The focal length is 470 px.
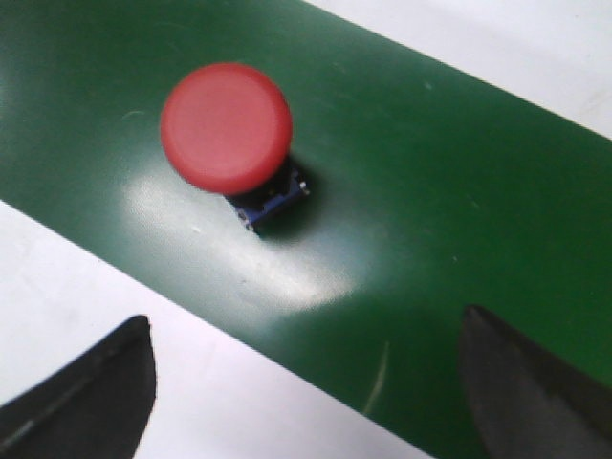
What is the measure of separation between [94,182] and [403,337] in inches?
5.83

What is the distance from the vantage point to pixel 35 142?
0.212m

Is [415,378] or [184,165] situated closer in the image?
[184,165]

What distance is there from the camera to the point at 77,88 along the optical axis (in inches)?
8.50

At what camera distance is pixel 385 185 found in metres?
0.199

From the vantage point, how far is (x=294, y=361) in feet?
0.622

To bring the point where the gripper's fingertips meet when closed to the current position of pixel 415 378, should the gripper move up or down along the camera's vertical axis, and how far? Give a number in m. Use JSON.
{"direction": "down", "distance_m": 0.031}

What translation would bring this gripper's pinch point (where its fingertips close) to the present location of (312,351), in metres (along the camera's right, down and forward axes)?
(0.000, 0.022, 0.073)

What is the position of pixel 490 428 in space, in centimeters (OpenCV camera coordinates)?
(3.9, 4.5, 10.2)

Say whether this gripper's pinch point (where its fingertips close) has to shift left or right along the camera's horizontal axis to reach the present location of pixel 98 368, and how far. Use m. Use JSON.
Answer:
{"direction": "left", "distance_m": 0.040}

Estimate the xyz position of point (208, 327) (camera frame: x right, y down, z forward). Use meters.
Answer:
(-0.056, 0.060, 0.263)

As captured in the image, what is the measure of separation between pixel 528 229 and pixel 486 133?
4.4 cm

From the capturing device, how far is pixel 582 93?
0.889 ft

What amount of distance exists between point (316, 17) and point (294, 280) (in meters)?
0.119

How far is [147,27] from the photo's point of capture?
21.9cm

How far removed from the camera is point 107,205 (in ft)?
0.674

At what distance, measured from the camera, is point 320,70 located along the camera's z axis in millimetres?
210

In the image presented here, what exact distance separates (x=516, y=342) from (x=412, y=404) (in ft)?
0.335

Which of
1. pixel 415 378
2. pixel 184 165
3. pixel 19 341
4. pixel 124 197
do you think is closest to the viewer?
pixel 184 165

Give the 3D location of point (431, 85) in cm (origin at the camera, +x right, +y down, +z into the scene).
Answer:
(5.3, -5.8, 20.5)

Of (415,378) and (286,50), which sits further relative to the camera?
(286,50)

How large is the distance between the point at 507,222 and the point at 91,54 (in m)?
0.199

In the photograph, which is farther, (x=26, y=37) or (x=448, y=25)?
(x=448, y=25)

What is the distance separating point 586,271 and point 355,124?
0.364 feet

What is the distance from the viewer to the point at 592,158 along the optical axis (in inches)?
7.68

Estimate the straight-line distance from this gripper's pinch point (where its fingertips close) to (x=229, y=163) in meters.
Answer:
0.053

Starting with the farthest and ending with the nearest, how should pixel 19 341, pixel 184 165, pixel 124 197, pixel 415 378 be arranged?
1. pixel 19 341
2. pixel 124 197
3. pixel 415 378
4. pixel 184 165
